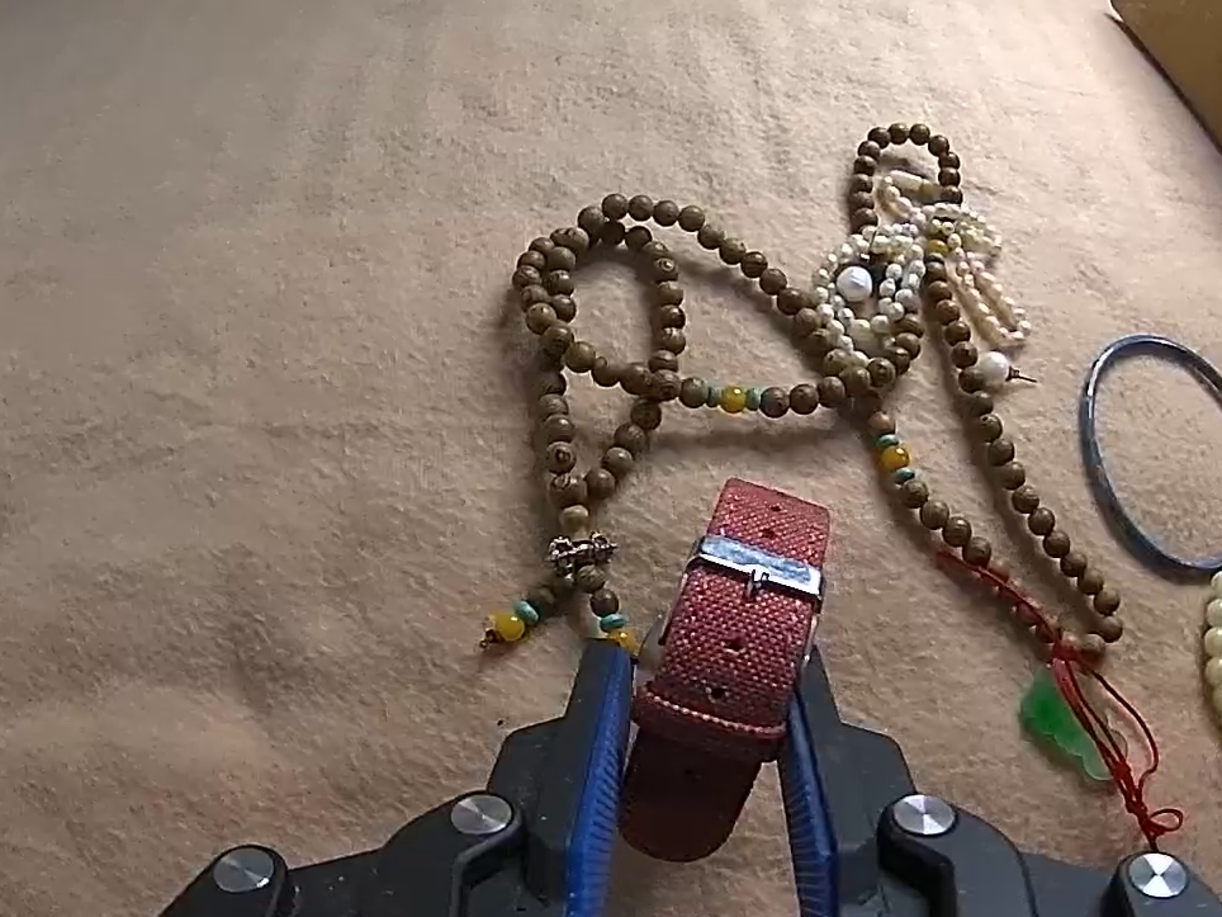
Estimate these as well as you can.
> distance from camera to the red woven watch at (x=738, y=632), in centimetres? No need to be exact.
approximately 10 cm
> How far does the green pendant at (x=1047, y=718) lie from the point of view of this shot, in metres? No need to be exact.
approximately 0.15 m
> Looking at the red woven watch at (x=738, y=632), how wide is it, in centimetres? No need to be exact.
approximately 2 cm
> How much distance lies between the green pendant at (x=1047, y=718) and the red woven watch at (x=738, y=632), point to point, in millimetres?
approximately 94 mm
